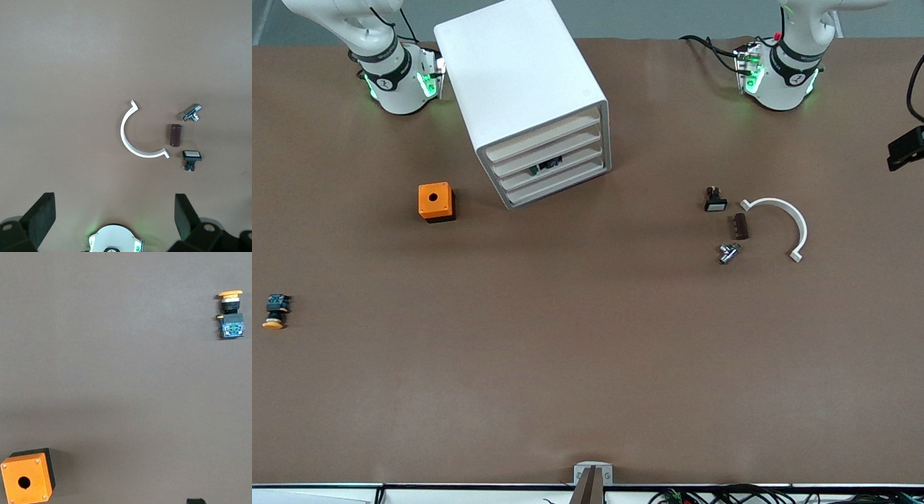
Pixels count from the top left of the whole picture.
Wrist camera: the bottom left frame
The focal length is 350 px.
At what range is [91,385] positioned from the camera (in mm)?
626

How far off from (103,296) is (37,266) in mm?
128

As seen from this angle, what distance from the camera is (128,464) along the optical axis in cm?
63.8

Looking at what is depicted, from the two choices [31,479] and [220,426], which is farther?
[220,426]

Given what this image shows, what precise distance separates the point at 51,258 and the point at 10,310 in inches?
4.65

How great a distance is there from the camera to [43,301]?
61.3 cm

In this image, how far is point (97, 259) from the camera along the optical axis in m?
0.605

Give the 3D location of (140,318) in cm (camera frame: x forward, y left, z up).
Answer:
(61.3, -2.5, 10.5)

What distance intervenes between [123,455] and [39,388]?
196mm

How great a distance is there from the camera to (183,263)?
60.3cm

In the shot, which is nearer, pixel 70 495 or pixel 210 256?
pixel 210 256

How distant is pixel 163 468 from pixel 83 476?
0.148 metres

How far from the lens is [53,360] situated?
62.2 cm

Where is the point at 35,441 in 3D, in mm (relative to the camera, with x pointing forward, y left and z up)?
(637, 170, -118)

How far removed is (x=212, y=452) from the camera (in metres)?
0.634

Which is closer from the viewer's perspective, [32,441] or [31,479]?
[31,479]

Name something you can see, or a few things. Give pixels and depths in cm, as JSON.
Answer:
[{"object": "orange box", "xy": [28, 477], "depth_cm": 57.7}, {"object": "yellow-capped button", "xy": [231, 314], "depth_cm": 58.3}]

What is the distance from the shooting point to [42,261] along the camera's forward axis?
60.6 centimetres
